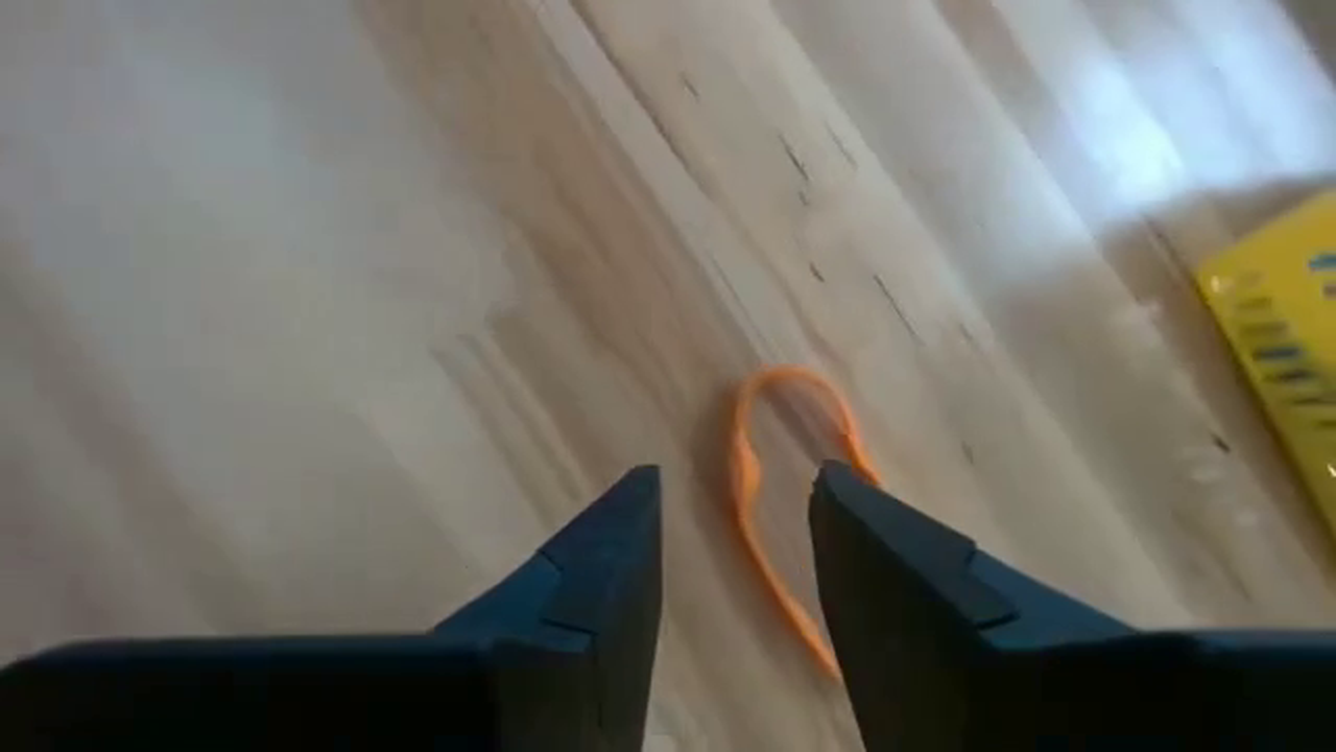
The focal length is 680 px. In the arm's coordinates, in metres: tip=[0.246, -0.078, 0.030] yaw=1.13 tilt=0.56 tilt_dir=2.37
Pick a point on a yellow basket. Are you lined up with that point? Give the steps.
Yellow basket: pixel (1268, 283)
Where the gripper would land: (691, 491)
Offset right in the image ≈ 0.146 m
Offset up in the image ≈ 0.053 m
Image right, in the arm's axes = (cos(yaw), sin(yaw)) = (cos(1.13), sin(1.13)) = (0.427, 0.904)
Image up, in the arm's axes = (-sin(yaw), cos(yaw)) = (-0.904, 0.427)
Move = offset right · image right + offset up · image up = 0.146 · (0.427, 0.904) + 0.053 · (-0.904, 0.427) = (0.014, 0.155) m
Goal = tip + move = (0.246, -0.078) + (0.014, 0.155) = (0.260, 0.077) m
Length of the move = √(0.014² + 0.155²) = 0.156 m
Lined up (within 0.02 m)? 0.156 ≥ 0.02, so no
